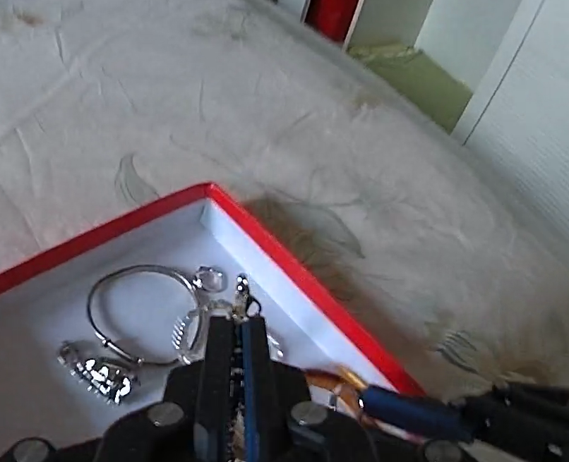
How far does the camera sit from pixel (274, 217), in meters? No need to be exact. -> 0.32 m
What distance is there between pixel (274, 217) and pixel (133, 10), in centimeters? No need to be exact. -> 37 cm
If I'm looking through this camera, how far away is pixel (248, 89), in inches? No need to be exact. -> 16 in
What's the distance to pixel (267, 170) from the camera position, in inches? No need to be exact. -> 14 in
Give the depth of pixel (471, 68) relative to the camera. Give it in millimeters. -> 1545 mm
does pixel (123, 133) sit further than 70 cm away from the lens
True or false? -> false
